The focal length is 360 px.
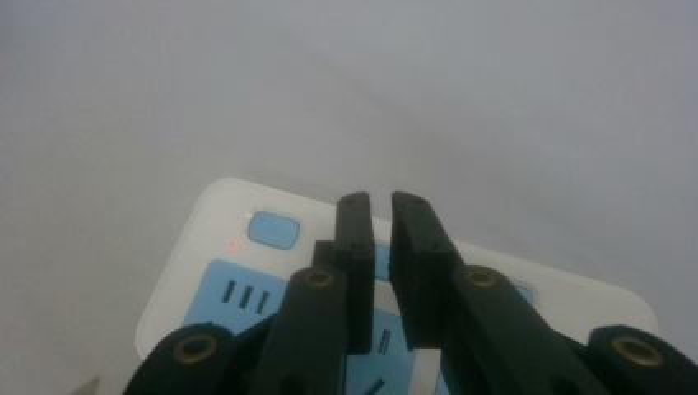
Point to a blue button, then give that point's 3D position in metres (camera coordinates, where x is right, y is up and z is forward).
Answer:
(272,227), at (-0.028, -0.011, 0.131)

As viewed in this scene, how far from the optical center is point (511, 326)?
5.6cm

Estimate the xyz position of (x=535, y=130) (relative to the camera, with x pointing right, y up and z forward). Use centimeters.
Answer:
(9.5, 3.4, 18.1)

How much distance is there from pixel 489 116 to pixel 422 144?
0.040m

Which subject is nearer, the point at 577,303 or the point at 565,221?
the point at 577,303

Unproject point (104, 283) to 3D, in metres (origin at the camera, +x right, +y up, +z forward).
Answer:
(-0.105, -0.038, 0.153)

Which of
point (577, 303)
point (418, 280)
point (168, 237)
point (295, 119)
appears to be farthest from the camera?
point (295, 119)

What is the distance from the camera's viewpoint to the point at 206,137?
0.179 meters

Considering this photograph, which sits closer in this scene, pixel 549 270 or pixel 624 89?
pixel 549 270

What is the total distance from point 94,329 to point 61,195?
0.068 m

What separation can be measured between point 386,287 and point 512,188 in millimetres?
88

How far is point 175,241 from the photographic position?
16.0 centimetres

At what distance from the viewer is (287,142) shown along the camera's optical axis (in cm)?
17.9

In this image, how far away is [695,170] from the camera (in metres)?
0.174

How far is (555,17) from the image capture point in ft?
0.684

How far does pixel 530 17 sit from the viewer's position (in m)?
0.209

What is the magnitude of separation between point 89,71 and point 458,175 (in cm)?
20.4

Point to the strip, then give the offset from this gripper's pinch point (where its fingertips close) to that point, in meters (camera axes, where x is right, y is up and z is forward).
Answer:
(198, 272), offset (-0.062, -0.020, 0.013)

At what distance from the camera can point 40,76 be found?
19.3 centimetres
